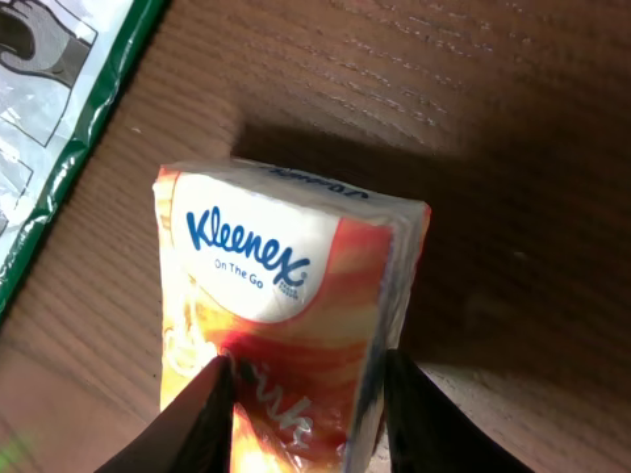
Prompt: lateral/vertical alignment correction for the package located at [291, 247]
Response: left 0.001 m; up 0.039 m

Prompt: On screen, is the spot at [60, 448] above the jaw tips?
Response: no

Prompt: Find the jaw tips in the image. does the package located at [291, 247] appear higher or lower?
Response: higher

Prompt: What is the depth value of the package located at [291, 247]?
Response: 0.073 m

